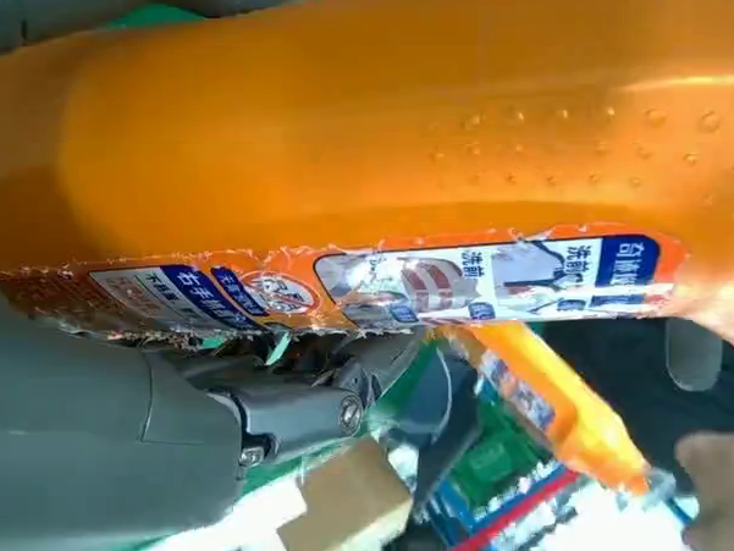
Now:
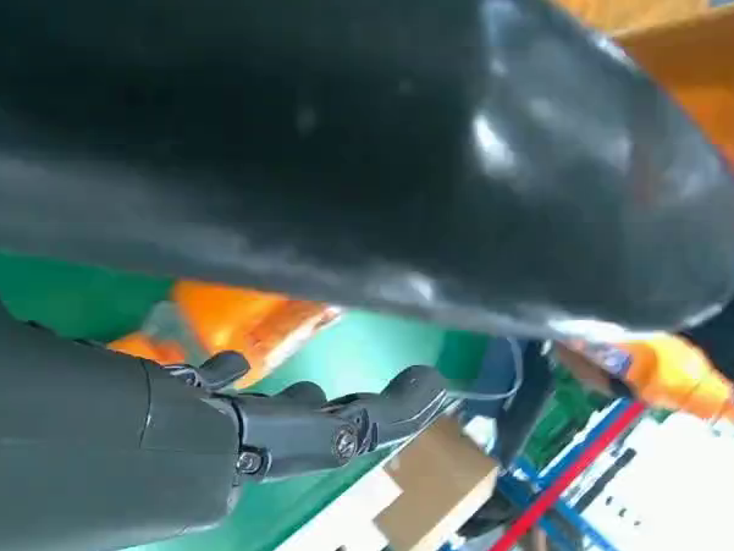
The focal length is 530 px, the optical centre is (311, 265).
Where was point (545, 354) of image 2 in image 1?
[477, 394]
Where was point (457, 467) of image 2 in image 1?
[368, 492]
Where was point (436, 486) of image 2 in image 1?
[345, 508]
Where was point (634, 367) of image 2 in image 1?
[554, 422]
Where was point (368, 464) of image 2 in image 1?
[279, 472]
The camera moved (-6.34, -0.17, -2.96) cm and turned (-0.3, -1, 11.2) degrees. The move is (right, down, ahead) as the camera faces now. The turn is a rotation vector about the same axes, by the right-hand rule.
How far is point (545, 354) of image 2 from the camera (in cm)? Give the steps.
Same point in image 1: (477, 394)
Lens distortion: small
Corrected for the turn = (477, 394) rotated by (0.3, 1, -11.2) degrees = (509, 356)
Disparity in x = 509 - 545 = -36 px
Pixels from centre = 509 - 311 = 198 px
Depth = (focal length * move right - pixels from centre * move ahead) / disparity = (530 * (-6.34) - 198 * (-2.96)) / (-36) = (-3360.2 - (-586.08)) / (-36) = -2774.12 / (-36) = 77.1 cm
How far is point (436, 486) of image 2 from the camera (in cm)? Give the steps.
Same point in image 1: (345, 508)
Lens distortion: small
Corrected for the turn = (345, 508) rotated by (0.3, 1, -11.2) degrees = (400, 493)
Disparity in x = 400 - 436 = -36 px
Pixels from centre = 400 - 311 = 89 px
Depth = (focal length * move right - pixels from centre * move ahead) / disparity = (530 * (-6.34) - 89 * (-2.96)) / (-36) = (-3360.2 - (-263.44)) / (-36) = -3096.76 / (-36) = 86.0 cm
